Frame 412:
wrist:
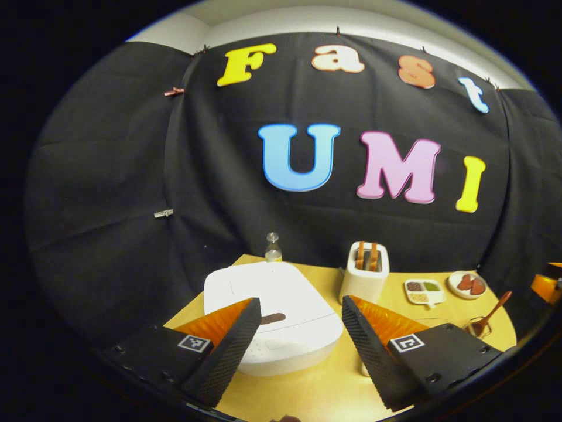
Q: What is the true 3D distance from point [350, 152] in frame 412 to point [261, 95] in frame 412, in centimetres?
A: 48
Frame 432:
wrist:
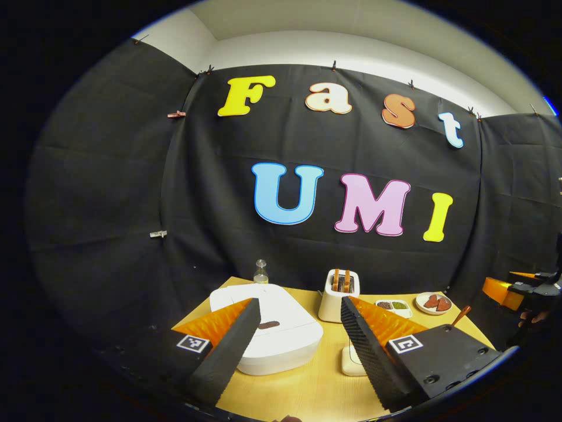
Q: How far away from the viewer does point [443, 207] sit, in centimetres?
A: 68
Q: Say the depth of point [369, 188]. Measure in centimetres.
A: 77
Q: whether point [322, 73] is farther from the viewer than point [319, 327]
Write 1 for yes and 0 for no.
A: 1
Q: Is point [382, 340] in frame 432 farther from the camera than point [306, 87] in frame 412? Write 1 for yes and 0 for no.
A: 0
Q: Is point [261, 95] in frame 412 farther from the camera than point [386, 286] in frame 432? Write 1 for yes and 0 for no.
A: 0
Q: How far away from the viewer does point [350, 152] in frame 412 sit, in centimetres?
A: 65
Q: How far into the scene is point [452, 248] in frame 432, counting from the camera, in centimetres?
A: 69
